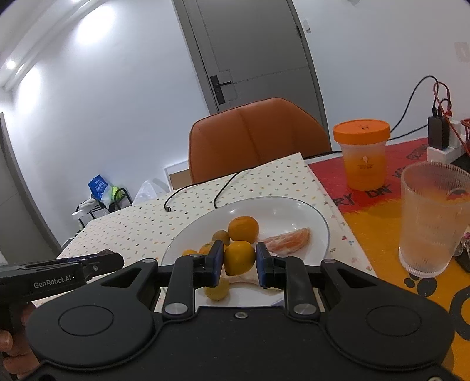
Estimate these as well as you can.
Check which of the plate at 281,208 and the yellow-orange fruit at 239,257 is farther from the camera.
the plate
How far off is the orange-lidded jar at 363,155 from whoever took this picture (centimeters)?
about 30.6 cm
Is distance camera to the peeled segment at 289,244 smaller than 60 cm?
yes
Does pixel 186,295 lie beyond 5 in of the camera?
no
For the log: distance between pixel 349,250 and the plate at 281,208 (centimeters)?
about 11.6 cm
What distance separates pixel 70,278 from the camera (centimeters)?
about 11.5 cm
